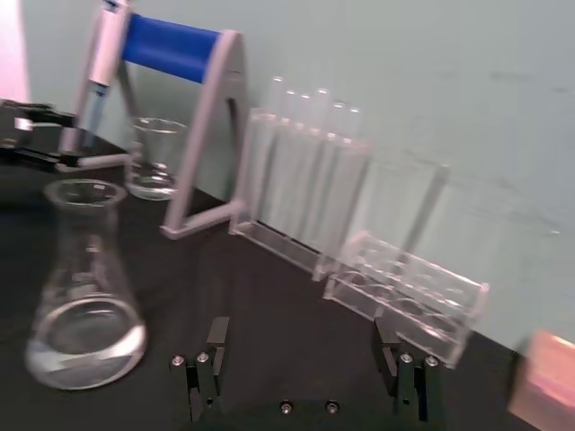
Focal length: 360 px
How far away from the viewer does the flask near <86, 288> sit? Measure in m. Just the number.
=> 0.251
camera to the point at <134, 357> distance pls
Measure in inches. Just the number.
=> 11.4
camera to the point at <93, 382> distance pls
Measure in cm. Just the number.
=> 26.7
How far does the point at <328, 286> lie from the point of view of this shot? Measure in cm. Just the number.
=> 43.4
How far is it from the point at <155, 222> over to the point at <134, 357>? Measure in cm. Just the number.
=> 25.8
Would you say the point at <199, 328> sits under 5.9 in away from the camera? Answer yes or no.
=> No.
